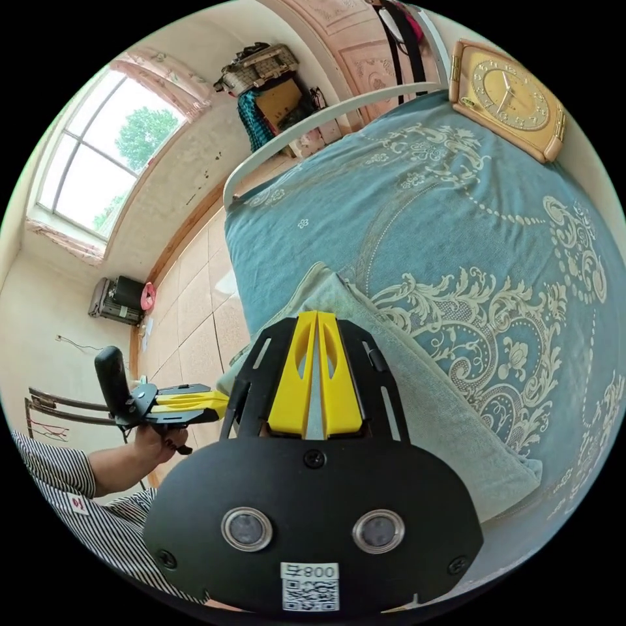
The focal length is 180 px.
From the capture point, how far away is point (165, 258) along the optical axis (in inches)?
91.77

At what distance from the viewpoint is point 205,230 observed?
75.17 inches

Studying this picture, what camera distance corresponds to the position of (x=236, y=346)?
1085 millimetres

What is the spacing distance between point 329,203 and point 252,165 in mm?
267

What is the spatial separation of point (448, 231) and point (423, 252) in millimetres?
61

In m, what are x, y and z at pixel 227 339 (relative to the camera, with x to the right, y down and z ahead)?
(-0.560, 0.140, 1.143)

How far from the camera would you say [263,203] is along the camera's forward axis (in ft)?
1.346

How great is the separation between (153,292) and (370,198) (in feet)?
10.583

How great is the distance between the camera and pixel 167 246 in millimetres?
2221

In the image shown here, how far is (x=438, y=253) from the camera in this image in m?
0.219

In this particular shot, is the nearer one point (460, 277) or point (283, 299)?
point (460, 277)

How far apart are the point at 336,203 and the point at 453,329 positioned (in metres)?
0.299

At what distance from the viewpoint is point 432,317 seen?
209 mm

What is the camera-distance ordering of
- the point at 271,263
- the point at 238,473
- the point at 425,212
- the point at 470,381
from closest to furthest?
the point at 238,473
the point at 470,381
the point at 425,212
the point at 271,263

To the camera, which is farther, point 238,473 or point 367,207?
point 367,207

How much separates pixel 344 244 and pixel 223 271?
4.544ft

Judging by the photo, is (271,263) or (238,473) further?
(271,263)

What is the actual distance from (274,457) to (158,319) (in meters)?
2.797

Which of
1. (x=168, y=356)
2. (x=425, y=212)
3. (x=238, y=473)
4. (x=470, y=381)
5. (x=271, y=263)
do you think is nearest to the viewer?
(x=238, y=473)

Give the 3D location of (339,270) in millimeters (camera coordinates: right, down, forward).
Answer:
(43, -74, 280)

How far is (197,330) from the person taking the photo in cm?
134.8

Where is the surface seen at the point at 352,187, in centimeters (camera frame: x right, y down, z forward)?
(8.2, -26.4, 31.1)

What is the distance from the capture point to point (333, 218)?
310mm
